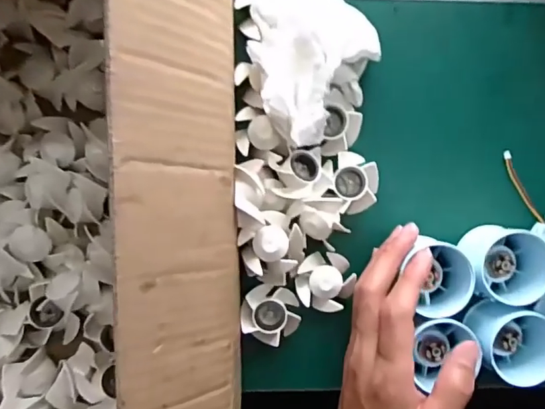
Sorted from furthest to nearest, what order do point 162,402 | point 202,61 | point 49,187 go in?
point 49,187
point 202,61
point 162,402

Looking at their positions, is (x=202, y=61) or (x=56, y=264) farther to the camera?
(x=56, y=264)

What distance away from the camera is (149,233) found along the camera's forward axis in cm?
26.4

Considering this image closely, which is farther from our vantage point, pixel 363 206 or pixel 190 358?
pixel 363 206

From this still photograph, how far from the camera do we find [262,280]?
0.361 m

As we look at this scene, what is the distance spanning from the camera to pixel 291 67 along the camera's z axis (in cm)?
32.5

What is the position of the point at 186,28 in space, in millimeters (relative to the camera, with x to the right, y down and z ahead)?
(-46, -97, 289)

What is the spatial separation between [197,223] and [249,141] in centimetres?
9.3

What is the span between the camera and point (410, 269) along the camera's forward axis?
295mm

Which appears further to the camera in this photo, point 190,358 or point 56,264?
point 56,264

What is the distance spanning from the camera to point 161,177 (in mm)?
270

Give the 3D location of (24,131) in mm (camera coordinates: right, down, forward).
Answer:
(-166, -47, 353)

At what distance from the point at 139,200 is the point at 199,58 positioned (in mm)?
93

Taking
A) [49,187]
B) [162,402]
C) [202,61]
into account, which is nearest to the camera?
[162,402]

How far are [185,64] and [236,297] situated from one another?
144mm

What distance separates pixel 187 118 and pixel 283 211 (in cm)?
10.3

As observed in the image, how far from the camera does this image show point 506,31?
15.09 inches

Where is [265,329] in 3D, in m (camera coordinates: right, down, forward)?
(-0.004, 0.095, 0.356)

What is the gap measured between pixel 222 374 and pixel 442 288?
17.4 centimetres

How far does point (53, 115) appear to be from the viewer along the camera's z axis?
35.4cm

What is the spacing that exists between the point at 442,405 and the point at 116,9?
0.287 meters

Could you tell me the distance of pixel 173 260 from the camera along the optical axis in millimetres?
275

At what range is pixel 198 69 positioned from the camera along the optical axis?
293mm
